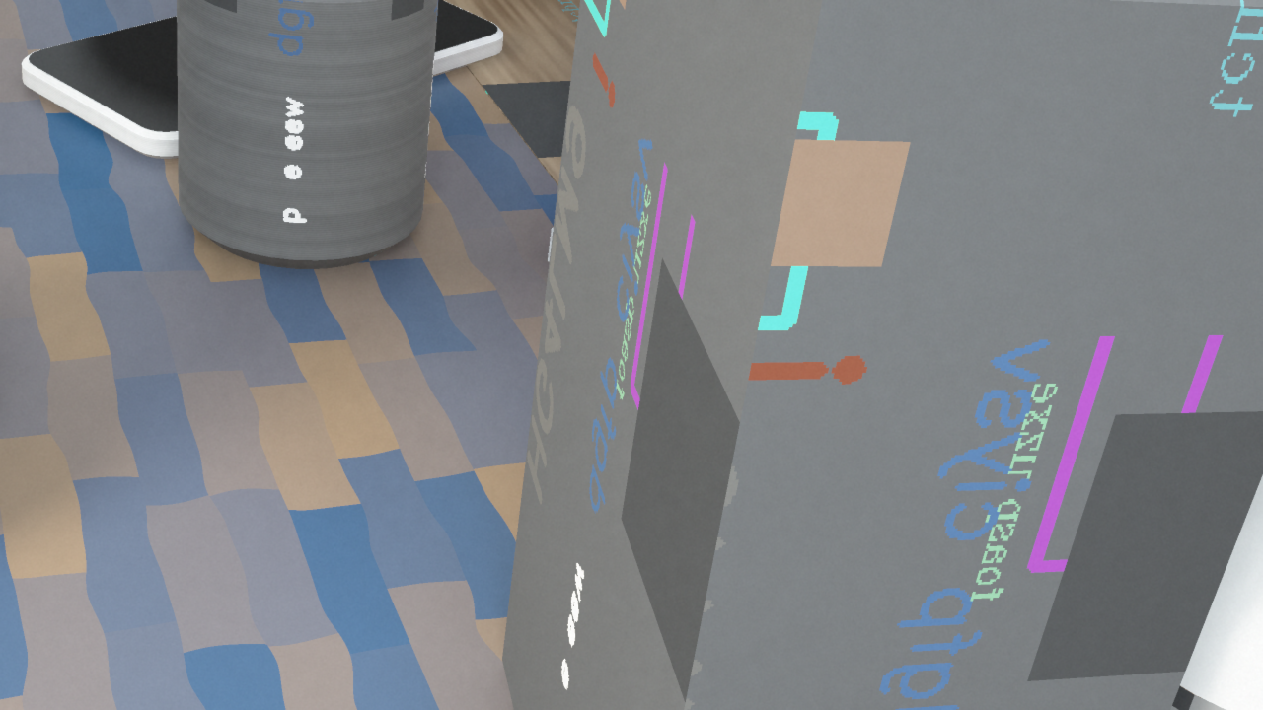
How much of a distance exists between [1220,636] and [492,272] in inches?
10.30

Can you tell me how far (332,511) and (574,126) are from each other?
0.430ft

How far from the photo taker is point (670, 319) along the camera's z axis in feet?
0.716

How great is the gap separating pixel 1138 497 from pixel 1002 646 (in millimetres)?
26

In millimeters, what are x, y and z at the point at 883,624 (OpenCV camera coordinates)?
(31, 33, 214)

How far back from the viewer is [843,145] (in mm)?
176

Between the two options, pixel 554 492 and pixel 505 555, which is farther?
pixel 505 555

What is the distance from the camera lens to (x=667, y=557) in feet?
0.725

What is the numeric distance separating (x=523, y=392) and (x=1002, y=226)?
0.239 meters

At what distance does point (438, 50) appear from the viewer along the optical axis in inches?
22.02

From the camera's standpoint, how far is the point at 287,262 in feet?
1.457

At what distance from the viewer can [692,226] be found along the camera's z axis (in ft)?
0.685

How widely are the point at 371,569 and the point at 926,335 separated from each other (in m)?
0.188

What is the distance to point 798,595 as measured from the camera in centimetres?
20.8

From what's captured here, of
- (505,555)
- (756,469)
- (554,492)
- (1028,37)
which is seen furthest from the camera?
(505,555)

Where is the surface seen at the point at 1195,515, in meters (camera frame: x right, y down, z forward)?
(0.069, 0.020, 0.216)

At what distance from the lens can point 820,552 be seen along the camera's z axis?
20.5 cm

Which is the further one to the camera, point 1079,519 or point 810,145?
point 1079,519

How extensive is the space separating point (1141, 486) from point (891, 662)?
3.7 centimetres

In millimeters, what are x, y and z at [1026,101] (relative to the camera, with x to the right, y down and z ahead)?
(40, -26, 177)

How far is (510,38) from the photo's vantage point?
59.7 cm

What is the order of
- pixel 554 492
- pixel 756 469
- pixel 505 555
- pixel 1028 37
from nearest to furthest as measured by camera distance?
1. pixel 1028 37
2. pixel 756 469
3. pixel 554 492
4. pixel 505 555

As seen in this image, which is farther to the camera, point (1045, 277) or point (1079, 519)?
point (1079, 519)
